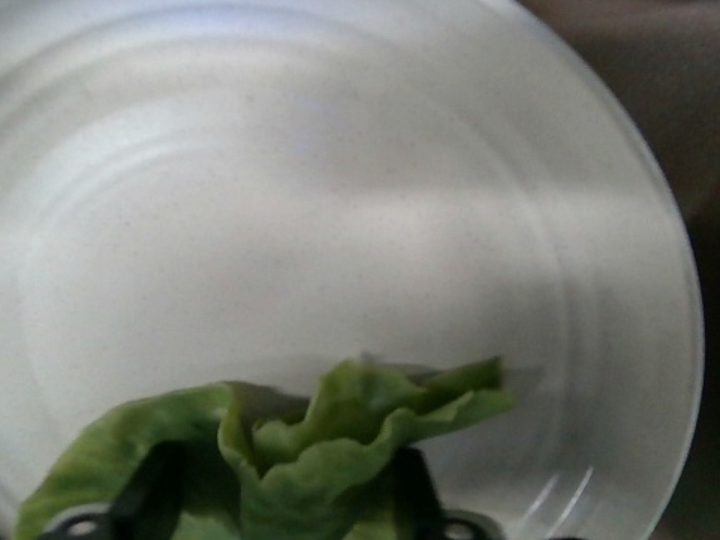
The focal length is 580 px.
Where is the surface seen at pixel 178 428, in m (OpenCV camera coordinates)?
(-0.045, 0.039, 0.141)

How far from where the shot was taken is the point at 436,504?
0.13 m

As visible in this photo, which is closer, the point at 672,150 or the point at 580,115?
the point at 580,115

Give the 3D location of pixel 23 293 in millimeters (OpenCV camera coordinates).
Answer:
(-80, 6, 133)

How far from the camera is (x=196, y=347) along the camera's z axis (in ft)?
0.46

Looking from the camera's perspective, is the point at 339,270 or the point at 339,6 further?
the point at 339,270

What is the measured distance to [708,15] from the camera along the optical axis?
121mm

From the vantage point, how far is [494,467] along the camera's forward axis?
15.3 centimetres

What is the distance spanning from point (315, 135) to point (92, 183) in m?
0.05

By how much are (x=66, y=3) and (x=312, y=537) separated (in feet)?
0.42

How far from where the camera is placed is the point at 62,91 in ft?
0.38

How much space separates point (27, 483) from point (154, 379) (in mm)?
50

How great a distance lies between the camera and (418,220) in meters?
0.13

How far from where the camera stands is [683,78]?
125mm

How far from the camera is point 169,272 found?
13.3 centimetres

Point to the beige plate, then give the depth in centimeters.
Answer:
(289, 192), 12.8 centimeters

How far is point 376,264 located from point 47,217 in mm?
76

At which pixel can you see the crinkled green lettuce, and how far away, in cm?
(336, 452), 12.6 cm
